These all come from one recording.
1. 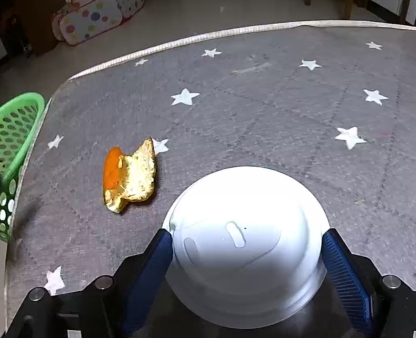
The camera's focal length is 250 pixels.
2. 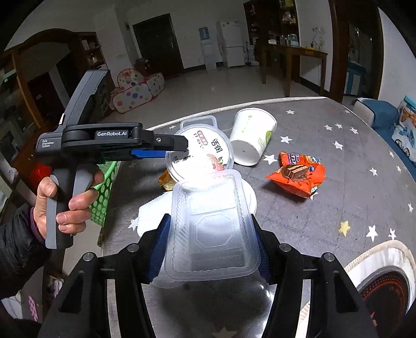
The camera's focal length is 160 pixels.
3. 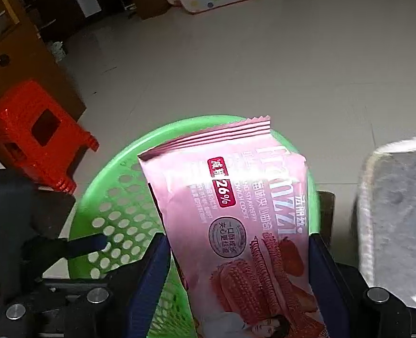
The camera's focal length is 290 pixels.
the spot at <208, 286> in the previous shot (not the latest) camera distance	5.9 inches
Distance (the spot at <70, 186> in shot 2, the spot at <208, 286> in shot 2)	7.6 inches
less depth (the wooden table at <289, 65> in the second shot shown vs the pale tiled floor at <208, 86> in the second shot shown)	the wooden table
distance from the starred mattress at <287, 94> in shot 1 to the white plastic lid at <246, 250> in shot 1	6.1 inches
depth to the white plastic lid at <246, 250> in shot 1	4.2 inches
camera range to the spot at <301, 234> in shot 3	4.5 inches
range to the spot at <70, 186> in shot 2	5.2 inches
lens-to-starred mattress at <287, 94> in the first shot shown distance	8.3 inches
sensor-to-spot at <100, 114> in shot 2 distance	5.8 inches
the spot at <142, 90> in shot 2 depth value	94.9 inches
